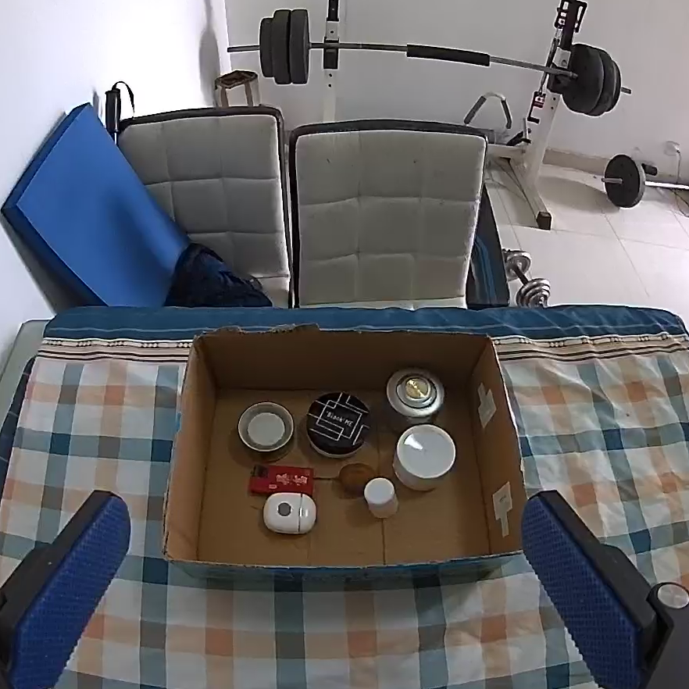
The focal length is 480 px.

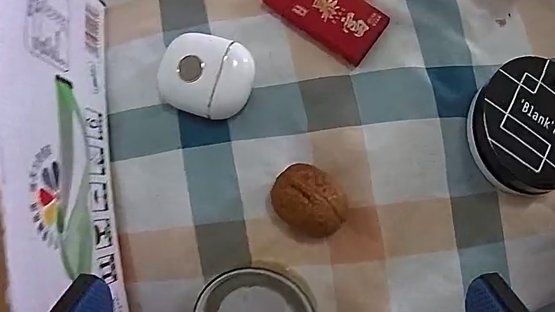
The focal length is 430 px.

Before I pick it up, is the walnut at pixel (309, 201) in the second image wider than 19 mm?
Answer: yes
